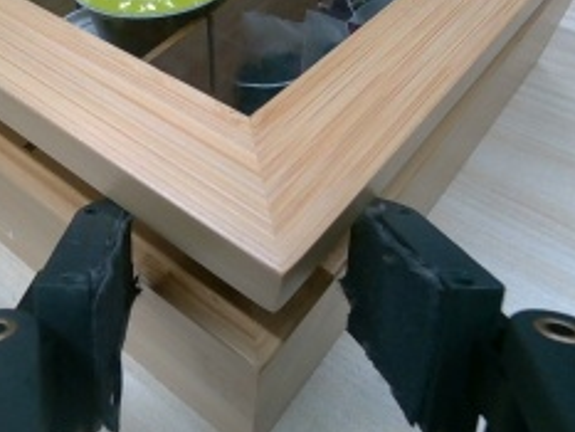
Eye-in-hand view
Tell me the distance from the viewpoint to the spot at pixel (181, 294).
Answer:
about 9.3 cm
Ranking the spot at pixel (238, 82) and the spot at pixel (265, 141) by distance from the camera, which comes out farther?
Answer:
the spot at pixel (238, 82)
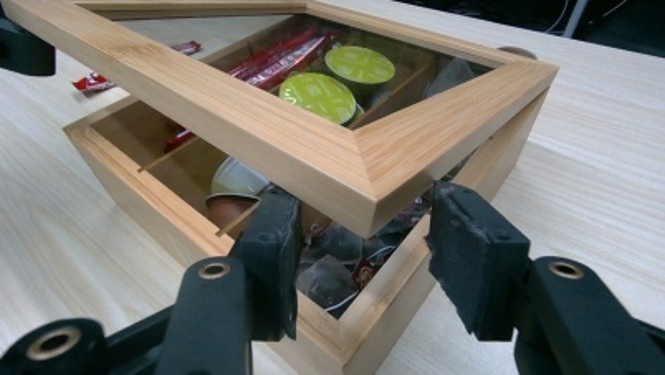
Tell me the distance from the viewpoint to the spot at pixel (449, 357).
Answer:
about 19.4 cm
Ranking the spot at pixel (14, 321) and the spot at pixel (617, 50) by distance from the camera, which comes out farther?
Answer:
the spot at pixel (617, 50)
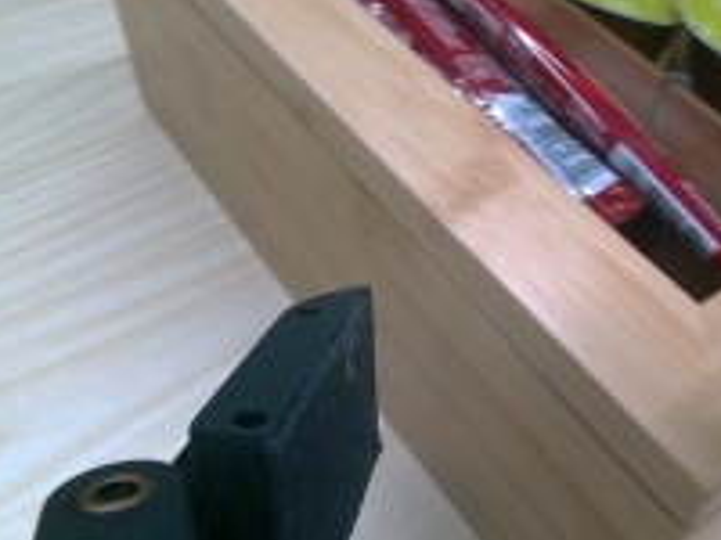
Tell me the distance from the viewpoint to the spot at pixel (340, 487).
Answer:
about 8.9 cm
Ranking the spot at pixel (149, 214) and the spot at pixel (611, 336) by distance from the camera, which comes out farther?
Answer:
the spot at pixel (149, 214)
